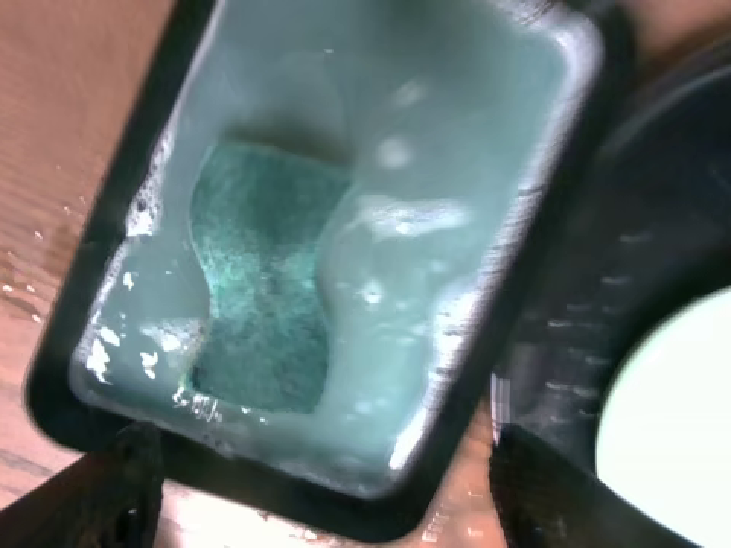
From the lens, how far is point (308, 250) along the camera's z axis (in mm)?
236

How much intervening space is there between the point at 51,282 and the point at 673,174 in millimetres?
315

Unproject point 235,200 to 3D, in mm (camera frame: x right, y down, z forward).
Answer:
(-59, -34, 222)

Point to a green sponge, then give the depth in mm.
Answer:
[271,274], 234 mm

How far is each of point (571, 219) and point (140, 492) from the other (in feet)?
0.765

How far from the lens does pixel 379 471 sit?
26.4 cm

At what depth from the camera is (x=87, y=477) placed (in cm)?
6.6

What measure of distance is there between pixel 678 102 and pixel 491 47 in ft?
0.333

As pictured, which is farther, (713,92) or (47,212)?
(713,92)

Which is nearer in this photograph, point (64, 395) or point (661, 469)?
point (64, 395)

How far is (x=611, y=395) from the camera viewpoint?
28.0cm

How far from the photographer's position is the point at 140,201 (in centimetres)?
22.0

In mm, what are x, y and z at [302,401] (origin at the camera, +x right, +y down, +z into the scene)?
(-32, 64, 249)

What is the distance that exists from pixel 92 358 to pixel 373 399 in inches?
5.51

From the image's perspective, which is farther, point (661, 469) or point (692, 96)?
point (661, 469)

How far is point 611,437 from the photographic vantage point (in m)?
0.283

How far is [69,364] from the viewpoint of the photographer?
0.224 m

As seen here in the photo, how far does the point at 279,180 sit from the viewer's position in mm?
226
